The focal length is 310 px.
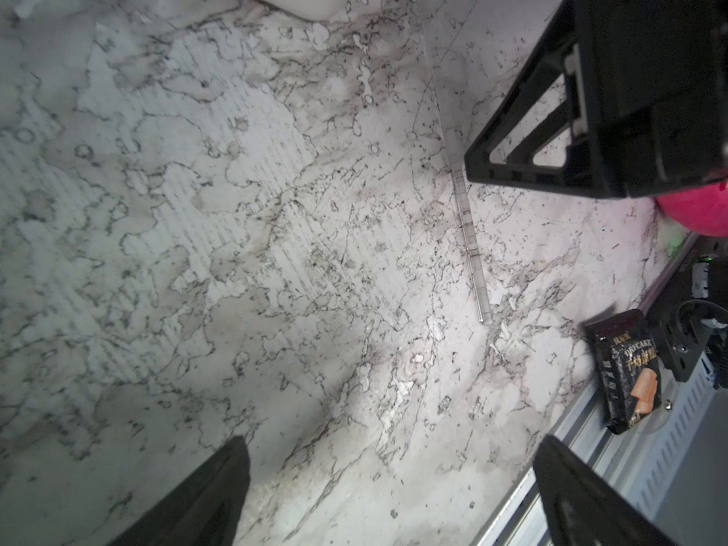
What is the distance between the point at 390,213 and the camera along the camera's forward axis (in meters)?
0.169

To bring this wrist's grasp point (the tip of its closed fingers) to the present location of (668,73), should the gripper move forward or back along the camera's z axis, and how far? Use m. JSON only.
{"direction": "back", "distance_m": 0.018}

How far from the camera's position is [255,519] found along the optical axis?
0.129 metres

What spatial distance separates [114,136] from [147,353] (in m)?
0.080

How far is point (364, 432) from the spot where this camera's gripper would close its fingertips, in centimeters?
6.1

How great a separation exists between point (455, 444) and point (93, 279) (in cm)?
18.1

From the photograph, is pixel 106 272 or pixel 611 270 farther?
pixel 611 270

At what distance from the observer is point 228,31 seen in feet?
0.489

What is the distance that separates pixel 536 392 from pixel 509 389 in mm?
24

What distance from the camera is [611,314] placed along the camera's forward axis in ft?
0.765

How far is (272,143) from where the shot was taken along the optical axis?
0.150m

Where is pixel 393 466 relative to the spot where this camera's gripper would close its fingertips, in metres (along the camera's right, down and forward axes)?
(0.008, 0.040, 0.061)

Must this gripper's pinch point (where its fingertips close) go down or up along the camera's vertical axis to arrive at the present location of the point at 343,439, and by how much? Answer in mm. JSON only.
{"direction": "down", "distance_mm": 22}

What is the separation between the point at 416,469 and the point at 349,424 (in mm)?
46

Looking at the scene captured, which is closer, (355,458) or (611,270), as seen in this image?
(355,458)

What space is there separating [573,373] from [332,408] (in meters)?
0.180

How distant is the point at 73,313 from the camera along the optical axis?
4.66 inches

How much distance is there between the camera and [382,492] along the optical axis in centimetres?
15.0

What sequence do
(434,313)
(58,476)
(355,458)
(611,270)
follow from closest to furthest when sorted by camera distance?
(58,476) < (355,458) < (434,313) < (611,270)

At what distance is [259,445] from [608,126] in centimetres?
17.2

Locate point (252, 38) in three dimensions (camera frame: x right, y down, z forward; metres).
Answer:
(-0.052, -0.104, 0.153)

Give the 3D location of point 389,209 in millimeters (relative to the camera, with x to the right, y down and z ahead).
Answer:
(15, -32, 169)

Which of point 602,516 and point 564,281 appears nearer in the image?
point 602,516

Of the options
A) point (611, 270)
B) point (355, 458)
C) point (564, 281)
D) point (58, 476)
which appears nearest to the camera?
point (58, 476)

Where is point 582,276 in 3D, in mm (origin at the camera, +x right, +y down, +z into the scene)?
(172, 3, 225)

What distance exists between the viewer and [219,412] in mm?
130

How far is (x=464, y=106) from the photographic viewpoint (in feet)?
0.650
